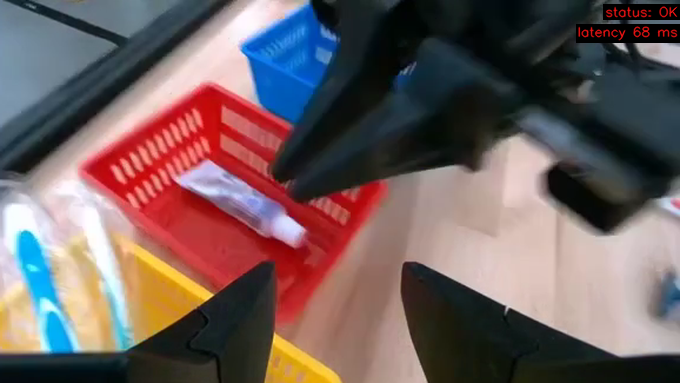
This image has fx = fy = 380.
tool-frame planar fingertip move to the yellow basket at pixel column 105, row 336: left by 103mm, then down by 55mm
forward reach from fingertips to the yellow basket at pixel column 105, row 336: 47mm
